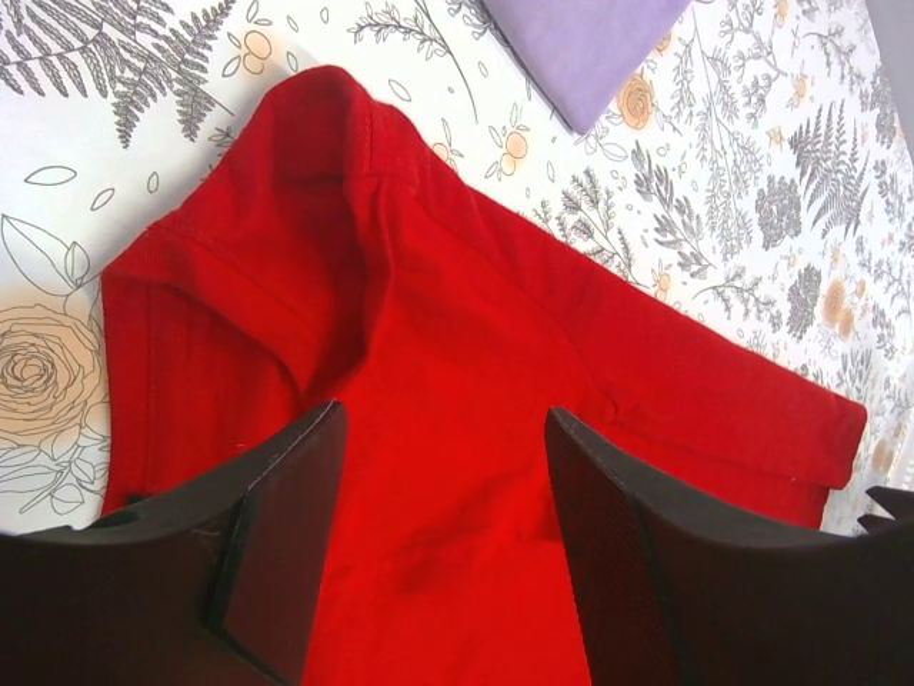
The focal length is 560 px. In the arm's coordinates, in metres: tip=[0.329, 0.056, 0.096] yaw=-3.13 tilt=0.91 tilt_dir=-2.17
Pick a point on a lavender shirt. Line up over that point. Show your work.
Lavender shirt: pixel (579, 49)
Going straight down, the gripper lands at: (321, 368)
Error right in the picture ≈ 0.120 m
Error up in the picture ≈ 0.132 m
Picture right, in the arm's axes = (cos(yaw), sin(yaw)) = (cos(-3.13), sin(-3.13)) = (-1.000, -0.012)
Picture up, in the arm's axes = (-sin(yaw), cos(yaw)) = (0.012, -1.000)
Move = error right × picture right + error up × picture up = 0.120 × (-1.000, -0.012) + 0.132 × (0.012, -1.000) = (-0.118, -0.133) m
New position = tip + move = (0.329, 0.056) + (-0.118, -0.133) = (0.211, -0.077) m
Distance to move = √((-0.118)² + (-0.133)²) = 0.178 m
Lined up before the move (within 0.02 m)? 0.178 ≥ 0.02, so no
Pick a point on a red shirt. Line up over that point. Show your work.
Red shirt: pixel (334, 265)
Going straight down, the gripper lands at: (321, 368)
Error right in the picture ≈ 0.005 m
Error up in the picture ≈ 0.038 m
Picture right, in the arm's axes = (cos(yaw), sin(yaw)) = (cos(-3.13), sin(-3.13)) = (-1.000, -0.012)
Picture up, in the arm's axes = (-sin(yaw), cos(yaw)) = (0.012, -1.000)
Move = error right × picture right + error up × picture up = 0.005 × (-1.000, -0.012) + 0.038 × (0.012, -1.000) = (-0.005, -0.038) m
New position = tip + move = (0.329, 0.056) + (-0.005, -0.038) = (0.324, 0.018) m
Distance to move = √((-0.005)² + (-0.038)²) = 0.038 m
Lined up before the move (within 0.02 m)? 0.038 ≥ 0.02, so no
